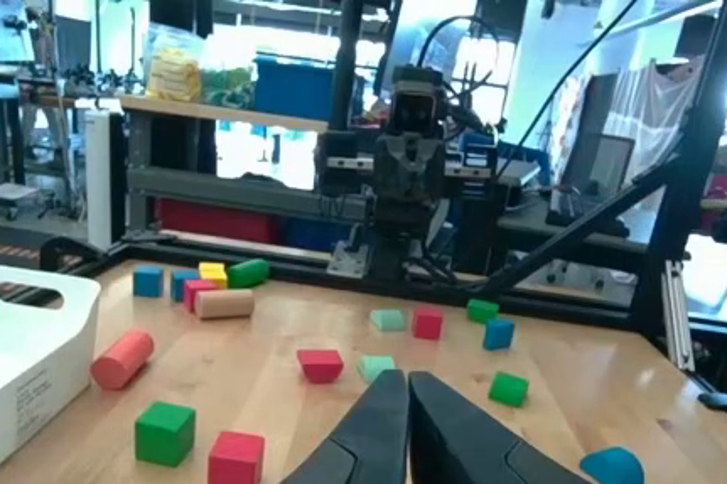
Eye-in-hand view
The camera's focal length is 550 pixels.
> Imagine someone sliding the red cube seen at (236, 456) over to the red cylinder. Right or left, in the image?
left
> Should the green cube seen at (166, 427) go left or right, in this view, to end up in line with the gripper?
right
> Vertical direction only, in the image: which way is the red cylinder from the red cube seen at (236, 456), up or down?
up
